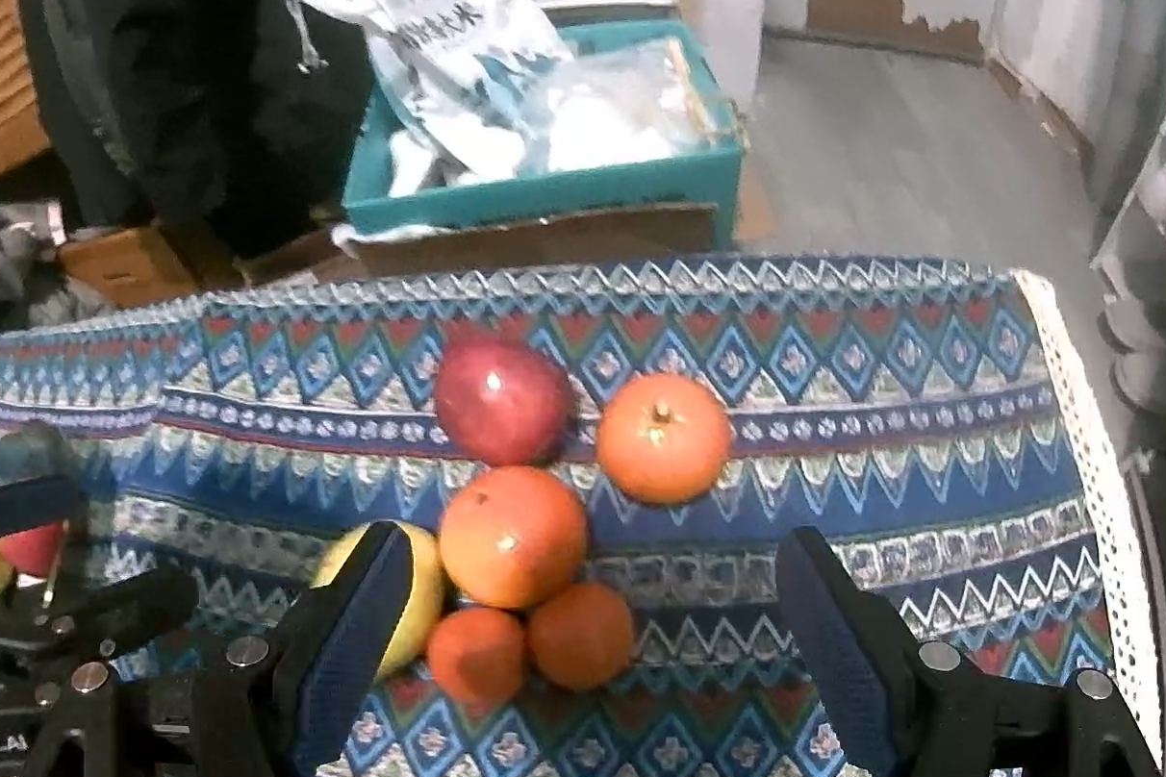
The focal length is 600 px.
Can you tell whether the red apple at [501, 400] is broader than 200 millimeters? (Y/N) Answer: N
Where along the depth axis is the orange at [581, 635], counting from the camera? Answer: ~226 millimeters
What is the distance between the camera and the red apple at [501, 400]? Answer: ~265 millimeters
